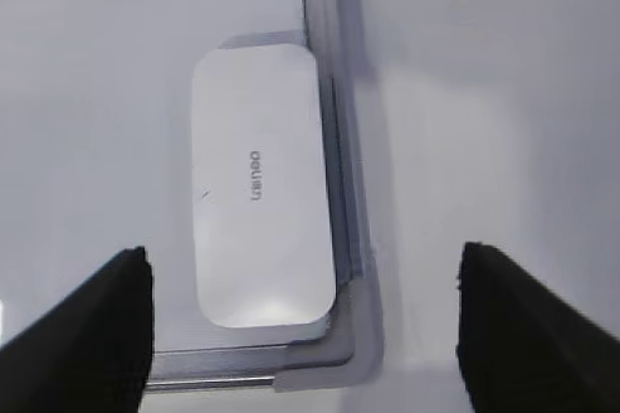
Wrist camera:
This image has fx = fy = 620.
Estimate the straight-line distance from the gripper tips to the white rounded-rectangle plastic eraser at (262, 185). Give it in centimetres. 16
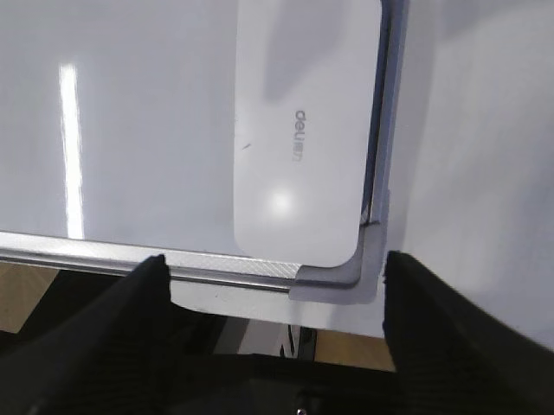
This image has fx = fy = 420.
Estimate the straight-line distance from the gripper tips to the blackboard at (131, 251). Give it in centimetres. 16
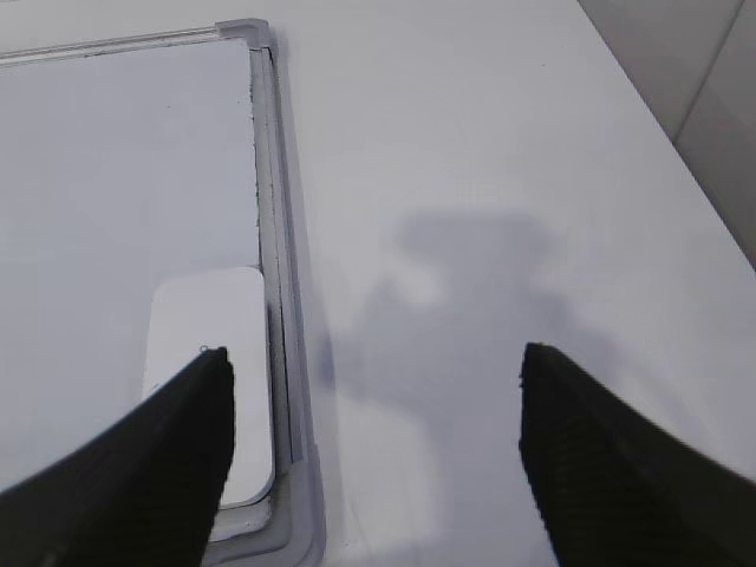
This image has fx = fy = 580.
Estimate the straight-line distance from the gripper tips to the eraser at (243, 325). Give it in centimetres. 20
